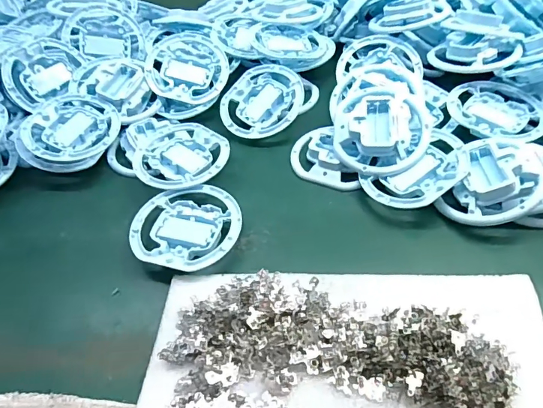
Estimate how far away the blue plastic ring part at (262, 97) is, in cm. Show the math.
Edges: (220, 101), (304, 101)
Real size ≈ 10.4 cm
Size in pixels = 304 - 220 = 84 px
Focal length ≈ 420 px
Depth = focal length × real size / size in pixels = 420 × 10.4 / 84 = 52.0 cm
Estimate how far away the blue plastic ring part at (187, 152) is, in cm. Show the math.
Edges: (132, 169), (229, 141)
Real size ≈ 11.2 cm
Size in pixels = √((229 - 132)² + (169 - 141)²) = 101 px
Depth = focal length × real size / size in pixels = 420 × 11.2 / 101 = 46.6 cm
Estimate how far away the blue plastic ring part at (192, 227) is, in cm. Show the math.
Edges: (129, 227), (242, 227)
Real size ≈ 11.0 cm
Size in pixels = 242 - 129 = 113 px
Depth = focal length × real size / size in pixels = 420 × 11.0 / 113 = 40.9 cm
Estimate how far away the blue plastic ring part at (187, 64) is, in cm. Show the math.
Edges: (144, 69), (229, 69)
Real size ≈ 11.3 cm
Size in pixels = 229 - 144 = 85 px
Depth = focal length × real size / size in pixels = 420 × 11.3 / 85 = 55.8 cm
